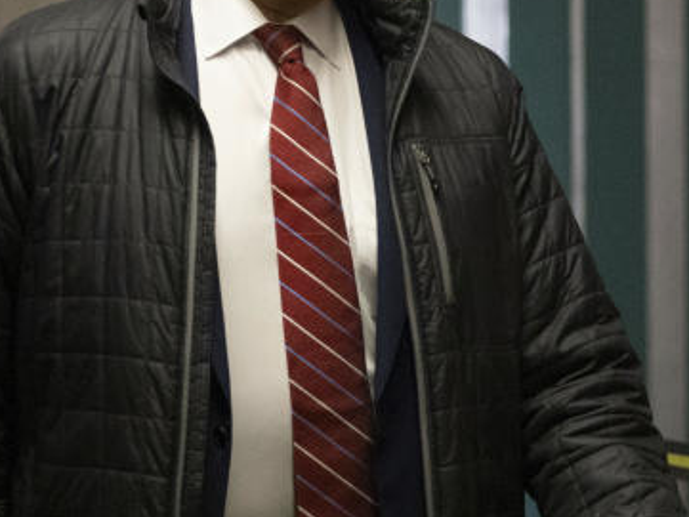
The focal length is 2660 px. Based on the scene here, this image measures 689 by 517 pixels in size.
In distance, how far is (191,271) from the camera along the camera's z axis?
246cm

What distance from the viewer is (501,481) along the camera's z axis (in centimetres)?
257

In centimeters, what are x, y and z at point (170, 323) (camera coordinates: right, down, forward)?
(-16, 6, 246)

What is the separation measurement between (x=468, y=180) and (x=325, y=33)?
21 centimetres

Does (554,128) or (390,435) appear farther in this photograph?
(554,128)

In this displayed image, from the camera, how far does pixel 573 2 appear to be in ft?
27.4

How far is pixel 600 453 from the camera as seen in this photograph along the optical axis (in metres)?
2.59

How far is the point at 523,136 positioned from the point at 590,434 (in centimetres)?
32

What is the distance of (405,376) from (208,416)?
0.21m

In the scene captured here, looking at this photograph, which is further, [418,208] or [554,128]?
[554,128]

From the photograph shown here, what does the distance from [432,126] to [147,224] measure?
0.31m

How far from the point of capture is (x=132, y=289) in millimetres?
2470

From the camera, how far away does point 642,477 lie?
8.42ft

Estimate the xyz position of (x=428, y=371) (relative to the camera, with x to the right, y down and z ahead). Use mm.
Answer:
(79, 106, 2506)

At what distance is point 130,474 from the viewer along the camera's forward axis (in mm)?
2451

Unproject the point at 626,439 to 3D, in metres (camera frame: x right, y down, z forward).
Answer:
(0.28, 0.18, 2.60)

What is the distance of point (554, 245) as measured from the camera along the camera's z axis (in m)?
2.69

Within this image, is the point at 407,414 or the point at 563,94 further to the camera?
the point at 563,94

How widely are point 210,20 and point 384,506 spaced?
20.0 inches

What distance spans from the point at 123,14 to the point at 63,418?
0.39 meters

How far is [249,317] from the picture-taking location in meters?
2.49
